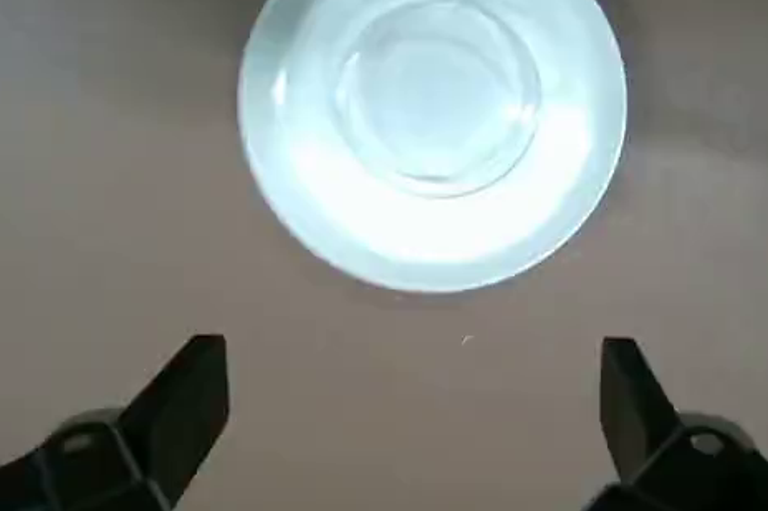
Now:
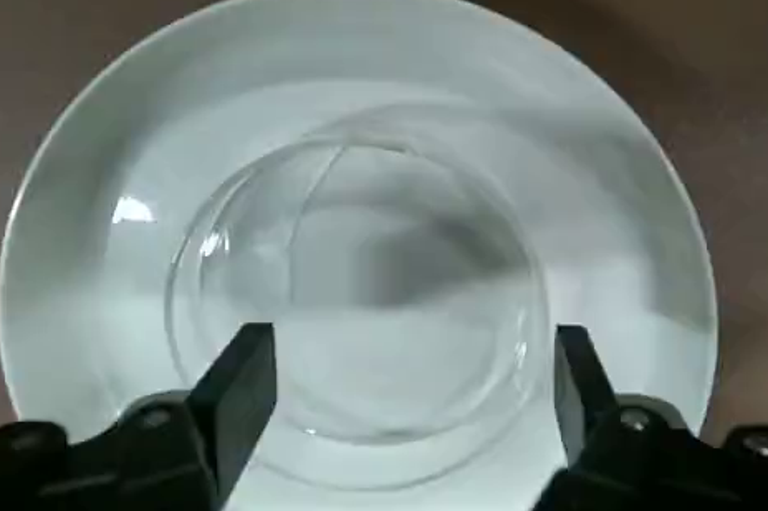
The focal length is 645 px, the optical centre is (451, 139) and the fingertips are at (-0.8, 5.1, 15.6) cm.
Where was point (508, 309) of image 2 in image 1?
[517, 104]
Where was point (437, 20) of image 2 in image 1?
out of view
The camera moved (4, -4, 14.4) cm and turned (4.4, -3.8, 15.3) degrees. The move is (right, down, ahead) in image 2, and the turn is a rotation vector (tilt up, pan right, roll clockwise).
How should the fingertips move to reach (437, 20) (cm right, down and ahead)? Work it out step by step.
Match in image 1: out of view, so can't triangulate
Depth by eye ≈ 15.9 cm
Right of the camera = (x − centre x) × depth ÷ focal length = (437 − 451) × 15.9 ÷ 645 = -0.3 cm
Down from the camera = (y − centre y) × depth ÷ focal length = (20 − 139) × 15.9 ÷ 645 = -2.9 cm
Offset = (right, down, depth) − fingertips = (-0.3, -2.9, 15.9) − (-0.8, 5.1, 15.6) = (0.5, -8.0, 0.3) cm
If I closed now, would that point be between the fingertips? no
